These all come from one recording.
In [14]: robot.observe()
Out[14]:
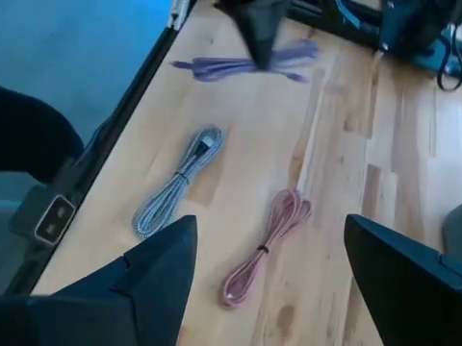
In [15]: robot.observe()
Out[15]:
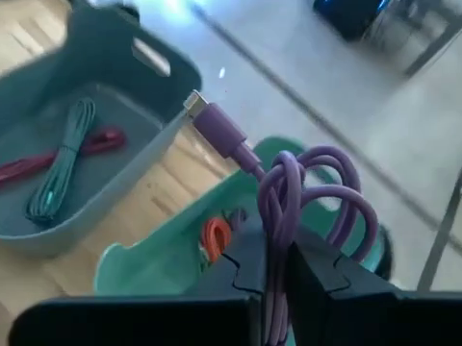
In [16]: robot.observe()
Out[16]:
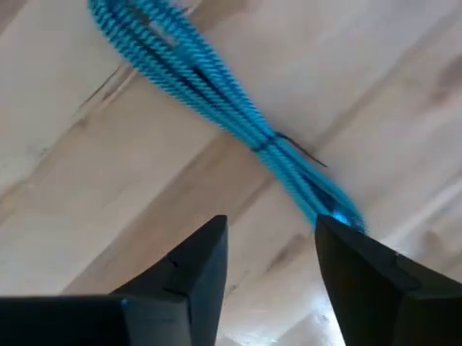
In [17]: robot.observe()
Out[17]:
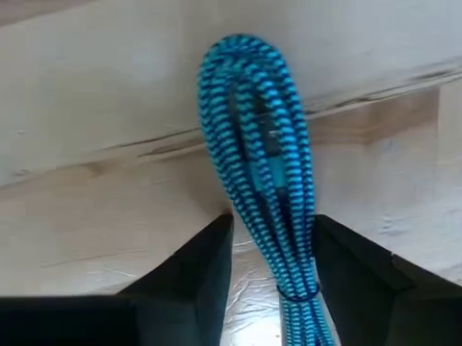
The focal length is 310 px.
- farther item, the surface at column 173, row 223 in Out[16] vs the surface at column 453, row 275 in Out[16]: surface at column 453, row 275 in Out[16]
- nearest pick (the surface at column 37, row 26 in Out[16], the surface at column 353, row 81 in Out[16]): surface at column 37, row 26 in Out[16]
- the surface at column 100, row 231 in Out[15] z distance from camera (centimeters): 37
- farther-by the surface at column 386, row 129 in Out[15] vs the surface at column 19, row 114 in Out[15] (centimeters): 169
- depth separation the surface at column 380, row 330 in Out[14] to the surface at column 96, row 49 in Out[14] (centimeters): 138
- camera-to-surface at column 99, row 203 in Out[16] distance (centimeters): 16
